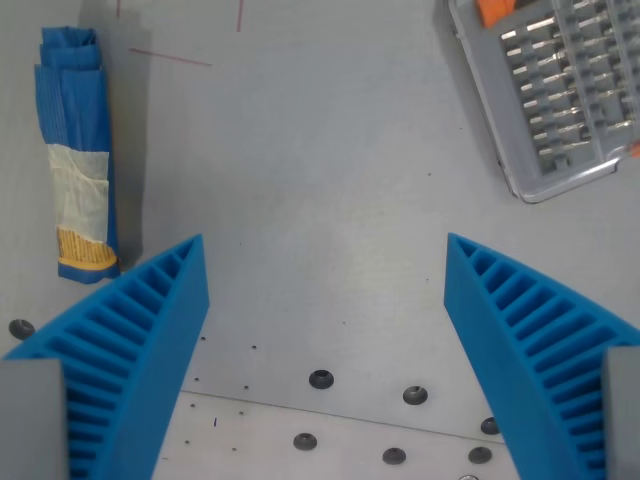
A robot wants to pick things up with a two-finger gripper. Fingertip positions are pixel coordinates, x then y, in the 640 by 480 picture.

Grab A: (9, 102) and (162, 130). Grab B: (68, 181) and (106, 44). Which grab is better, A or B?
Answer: A

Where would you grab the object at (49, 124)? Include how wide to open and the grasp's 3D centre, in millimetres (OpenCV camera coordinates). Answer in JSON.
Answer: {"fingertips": [[42, 155], [138, 166]], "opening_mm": 55, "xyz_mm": [-136, -50, 356]}

